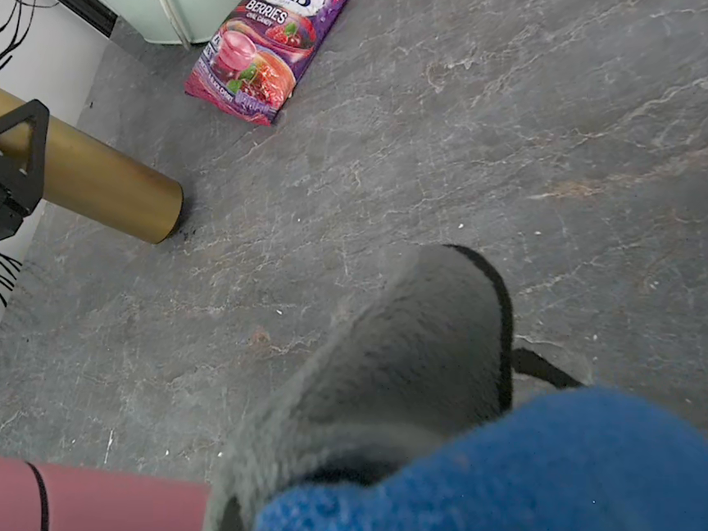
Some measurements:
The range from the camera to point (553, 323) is 0.321 m.
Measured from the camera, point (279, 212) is 0.462 m away.
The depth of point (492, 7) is 0.407 m.
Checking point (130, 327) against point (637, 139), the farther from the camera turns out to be point (130, 327).
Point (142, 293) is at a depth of 0.530 m.
